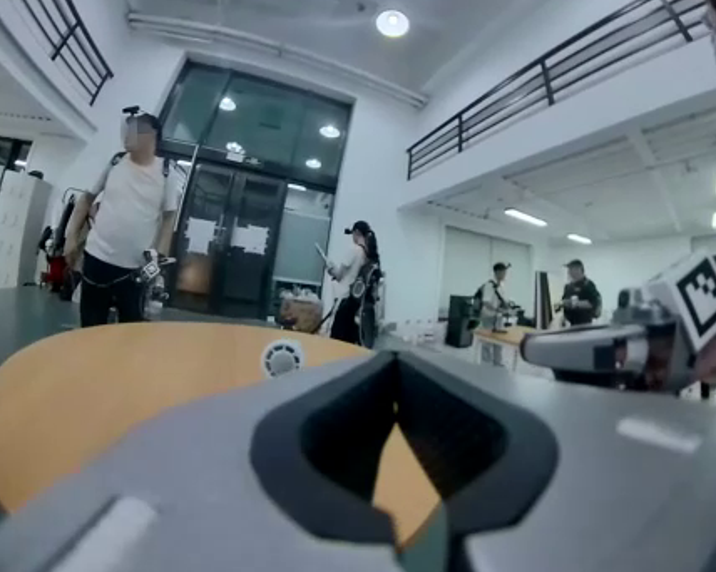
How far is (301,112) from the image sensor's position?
10.977ft

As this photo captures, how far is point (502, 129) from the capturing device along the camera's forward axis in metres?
1.949

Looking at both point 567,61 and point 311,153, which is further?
point 311,153

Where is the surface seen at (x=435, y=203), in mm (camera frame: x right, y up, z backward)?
(1253, 1309, -3779)

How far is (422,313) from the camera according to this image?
4054 millimetres

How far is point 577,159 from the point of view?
1.655m

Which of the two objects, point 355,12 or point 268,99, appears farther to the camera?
point 268,99

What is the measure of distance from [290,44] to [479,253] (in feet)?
16.121

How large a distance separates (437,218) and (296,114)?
9.485ft

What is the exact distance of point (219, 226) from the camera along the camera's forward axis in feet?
10.512

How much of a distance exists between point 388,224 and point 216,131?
295.9cm

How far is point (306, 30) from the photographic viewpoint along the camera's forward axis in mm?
2505

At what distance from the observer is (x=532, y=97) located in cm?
166.1

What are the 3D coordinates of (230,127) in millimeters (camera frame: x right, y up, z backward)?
(-1944, 2224, -3050)

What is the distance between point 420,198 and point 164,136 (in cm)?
384.2

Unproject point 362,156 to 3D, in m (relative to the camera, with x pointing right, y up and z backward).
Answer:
(0.043, 1.958, -3.496)

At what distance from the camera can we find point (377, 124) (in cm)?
351.2

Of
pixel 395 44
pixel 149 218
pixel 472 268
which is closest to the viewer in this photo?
pixel 149 218

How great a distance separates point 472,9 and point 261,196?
13.058 feet

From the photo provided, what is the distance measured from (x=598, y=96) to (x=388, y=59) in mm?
3232

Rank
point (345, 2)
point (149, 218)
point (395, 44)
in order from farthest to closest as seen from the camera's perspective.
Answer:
point (395, 44)
point (345, 2)
point (149, 218)

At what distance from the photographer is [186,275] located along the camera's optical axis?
3118 millimetres

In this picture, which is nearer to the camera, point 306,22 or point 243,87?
point 306,22
